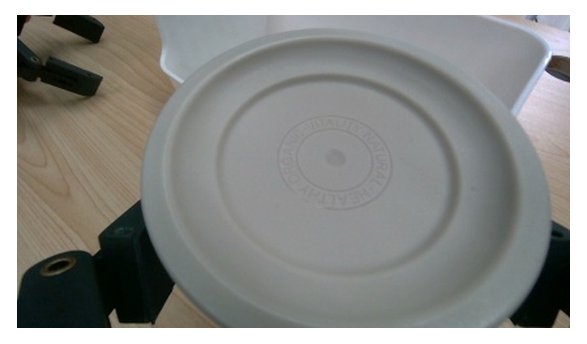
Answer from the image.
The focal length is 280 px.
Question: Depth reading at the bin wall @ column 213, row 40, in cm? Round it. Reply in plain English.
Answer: Close to 25 cm.

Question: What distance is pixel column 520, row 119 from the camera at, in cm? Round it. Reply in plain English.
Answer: Its depth is about 26 cm.

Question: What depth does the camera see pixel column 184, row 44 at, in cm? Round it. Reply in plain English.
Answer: 23 cm or so.

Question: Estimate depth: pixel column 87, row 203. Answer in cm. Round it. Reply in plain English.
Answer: It's about 20 cm away.

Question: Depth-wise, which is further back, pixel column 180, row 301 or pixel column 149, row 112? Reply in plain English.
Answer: Looks like pixel column 149, row 112.

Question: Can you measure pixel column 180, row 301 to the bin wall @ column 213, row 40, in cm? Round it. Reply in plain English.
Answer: Roughly 21 cm.

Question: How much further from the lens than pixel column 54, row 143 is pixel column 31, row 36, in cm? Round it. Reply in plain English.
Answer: About 9 cm.

